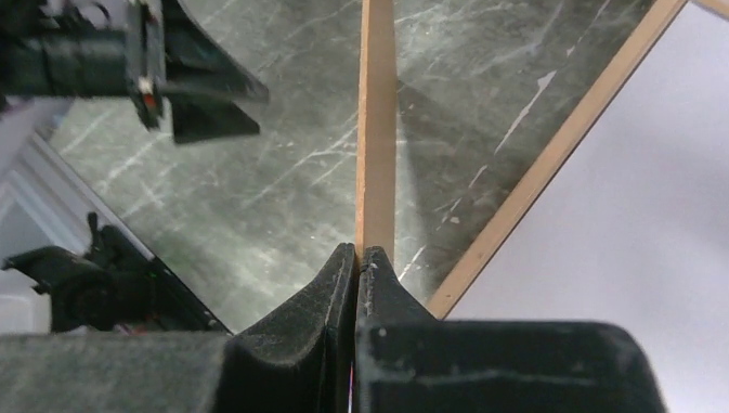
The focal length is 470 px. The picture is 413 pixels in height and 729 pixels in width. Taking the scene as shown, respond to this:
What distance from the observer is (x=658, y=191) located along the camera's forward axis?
1.362 feet

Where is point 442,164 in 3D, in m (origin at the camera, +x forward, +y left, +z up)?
(0.480, -0.080, 0.044)

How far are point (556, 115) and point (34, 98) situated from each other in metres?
0.45

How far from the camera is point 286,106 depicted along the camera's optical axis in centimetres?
54.4

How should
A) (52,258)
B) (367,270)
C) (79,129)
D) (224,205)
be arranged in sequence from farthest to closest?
(79,129) > (224,205) > (52,258) > (367,270)

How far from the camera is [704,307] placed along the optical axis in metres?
0.40

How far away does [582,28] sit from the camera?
448 mm

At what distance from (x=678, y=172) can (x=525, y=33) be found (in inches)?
7.71

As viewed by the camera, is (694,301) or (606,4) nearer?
(694,301)

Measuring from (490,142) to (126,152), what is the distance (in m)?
0.46

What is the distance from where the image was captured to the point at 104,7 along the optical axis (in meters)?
0.62

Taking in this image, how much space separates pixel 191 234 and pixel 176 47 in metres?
0.27

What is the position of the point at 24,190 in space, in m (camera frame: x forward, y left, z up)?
(0.663, 0.472, 0.023)

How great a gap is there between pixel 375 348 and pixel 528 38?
19.45 inches

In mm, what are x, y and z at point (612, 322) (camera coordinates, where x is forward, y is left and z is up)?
(419, -225, -105)

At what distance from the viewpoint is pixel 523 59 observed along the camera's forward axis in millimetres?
463

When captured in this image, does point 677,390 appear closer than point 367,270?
No

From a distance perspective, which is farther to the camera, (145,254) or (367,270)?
(145,254)

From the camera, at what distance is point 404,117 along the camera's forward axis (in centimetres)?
49.6

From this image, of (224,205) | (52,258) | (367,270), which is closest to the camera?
(367,270)

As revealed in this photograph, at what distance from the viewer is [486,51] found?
476mm

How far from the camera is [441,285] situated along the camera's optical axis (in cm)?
46.8

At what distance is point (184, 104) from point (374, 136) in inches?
12.47
